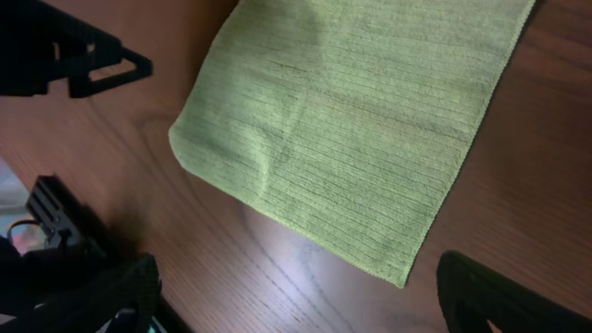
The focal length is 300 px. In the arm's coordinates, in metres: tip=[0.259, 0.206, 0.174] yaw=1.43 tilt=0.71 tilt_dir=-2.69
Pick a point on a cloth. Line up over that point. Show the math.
Cloth: at (326, 126)
Going straight down, the gripper lands at: (386, 233)
Gap right in the image ~ -0.054 m
Gap up in the image ~ 0.101 m
Image right, in the arm's axes = (cos(yaw), sin(yaw)) = (cos(1.43), sin(1.43)) = (0.140, 0.990)
Image up, in the arm's axes = (-sin(yaw), cos(yaw)) = (-0.990, 0.140)
Move = gap right * image right + gap up * image up = -0.054 * (0.140, 0.990) + 0.101 * (-0.990, 0.140) = (-0.108, -0.039) m
Goal = tip + move = (0.259, 0.206) + (-0.108, -0.039) = (0.151, 0.167) m
Length of the move = sqrt((-0.108)**2 + (-0.039)**2) = 0.115 m
Lined up to begin with (within 0.02 m)? 0.115 >= 0.02, so no
